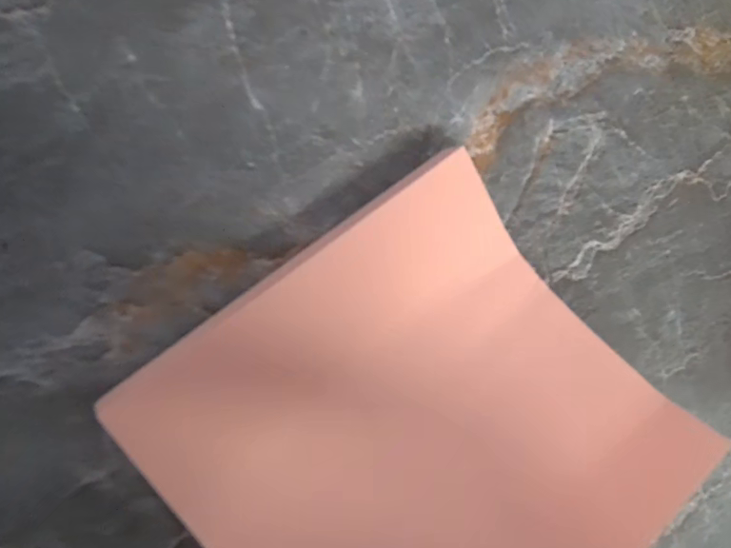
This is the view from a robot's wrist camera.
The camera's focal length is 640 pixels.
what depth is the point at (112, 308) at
approx. 110 millimeters

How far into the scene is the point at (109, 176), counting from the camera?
approx. 110 millimeters

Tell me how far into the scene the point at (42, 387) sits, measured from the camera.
approx. 106 millimeters

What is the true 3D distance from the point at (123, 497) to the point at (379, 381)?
approx. 45 millimeters

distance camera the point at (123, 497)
approx. 109 millimeters

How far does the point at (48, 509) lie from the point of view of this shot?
approx. 106 millimeters

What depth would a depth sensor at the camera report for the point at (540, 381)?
approx. 121 millimeters

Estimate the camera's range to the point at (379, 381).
approx. 116 millimeters

